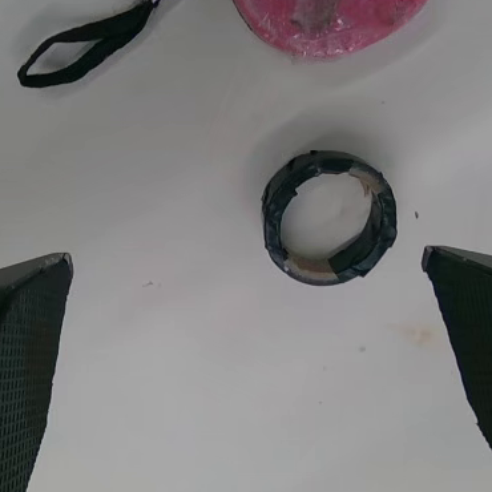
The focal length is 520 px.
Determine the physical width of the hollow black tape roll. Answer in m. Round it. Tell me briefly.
0.04 metres, roughly.
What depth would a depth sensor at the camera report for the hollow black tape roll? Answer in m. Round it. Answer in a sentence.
It's roughly 0.17 metres from the lens.
